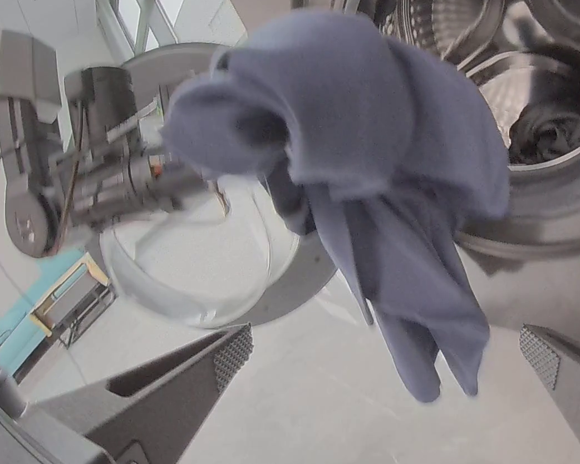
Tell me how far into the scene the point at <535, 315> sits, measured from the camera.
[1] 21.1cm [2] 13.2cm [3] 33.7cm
3

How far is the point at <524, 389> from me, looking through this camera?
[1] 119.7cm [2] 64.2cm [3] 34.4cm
3

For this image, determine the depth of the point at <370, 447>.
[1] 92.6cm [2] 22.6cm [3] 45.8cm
3

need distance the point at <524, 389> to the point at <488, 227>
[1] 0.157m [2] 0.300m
2

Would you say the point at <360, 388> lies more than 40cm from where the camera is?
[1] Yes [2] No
1

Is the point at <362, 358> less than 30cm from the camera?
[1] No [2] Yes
1

